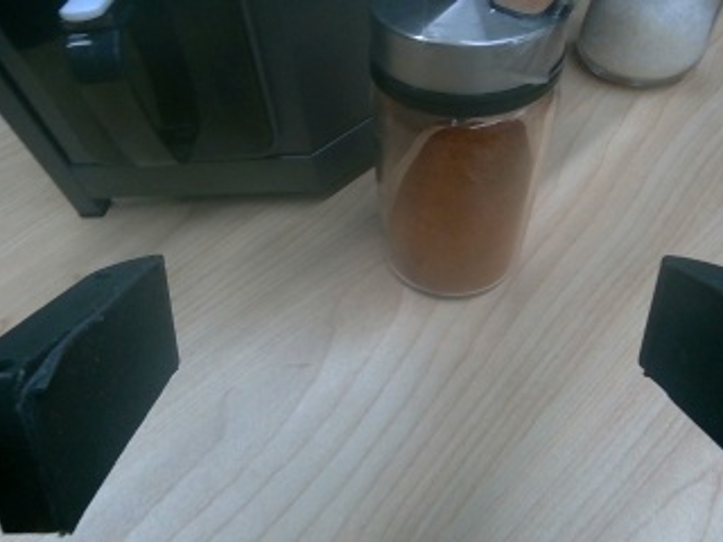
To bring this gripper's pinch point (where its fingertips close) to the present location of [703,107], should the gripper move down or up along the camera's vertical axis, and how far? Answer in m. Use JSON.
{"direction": "up", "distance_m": 0.101}

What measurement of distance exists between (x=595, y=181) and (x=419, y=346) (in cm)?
13.8

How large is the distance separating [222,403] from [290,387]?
3.1cm

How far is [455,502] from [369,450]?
0.039 metres

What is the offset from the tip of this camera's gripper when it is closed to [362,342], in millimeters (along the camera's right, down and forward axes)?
(-11, 31, 116)

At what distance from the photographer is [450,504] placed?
0.192m

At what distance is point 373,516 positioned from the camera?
0.631 feet

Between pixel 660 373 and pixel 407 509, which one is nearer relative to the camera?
pixel 660 373

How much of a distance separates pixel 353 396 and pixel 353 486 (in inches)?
1.44

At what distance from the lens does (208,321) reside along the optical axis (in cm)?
24.1

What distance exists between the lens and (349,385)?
0.218m

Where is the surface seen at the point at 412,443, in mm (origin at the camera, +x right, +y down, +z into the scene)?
(21, 72, 204)

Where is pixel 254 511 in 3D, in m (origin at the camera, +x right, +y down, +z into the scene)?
(-0.043, 0.096, 0.196)

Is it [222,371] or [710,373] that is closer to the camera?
[710,373]

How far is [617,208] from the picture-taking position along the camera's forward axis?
10.05 inches

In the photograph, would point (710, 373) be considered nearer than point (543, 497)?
Yes

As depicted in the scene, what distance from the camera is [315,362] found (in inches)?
8.85

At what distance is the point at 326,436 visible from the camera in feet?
0.681

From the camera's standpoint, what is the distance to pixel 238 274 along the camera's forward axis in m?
0.256

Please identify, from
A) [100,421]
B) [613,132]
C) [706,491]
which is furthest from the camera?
[613,132]

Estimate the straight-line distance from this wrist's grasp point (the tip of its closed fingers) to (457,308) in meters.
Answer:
0.128

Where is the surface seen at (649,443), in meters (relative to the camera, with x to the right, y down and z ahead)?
(0.118, 0.071, 0.197)

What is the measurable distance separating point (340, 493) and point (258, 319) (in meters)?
0.089

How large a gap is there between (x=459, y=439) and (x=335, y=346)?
0.223 feet

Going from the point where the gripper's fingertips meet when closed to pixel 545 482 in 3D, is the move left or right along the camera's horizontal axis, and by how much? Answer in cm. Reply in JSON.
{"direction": "right", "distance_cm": 6.2}

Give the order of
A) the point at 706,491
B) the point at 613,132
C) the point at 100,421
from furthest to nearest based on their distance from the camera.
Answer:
1. the point at 613,132
2. the point at 706,491
3. the point at 100,421

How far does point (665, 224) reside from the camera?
0.815 ft
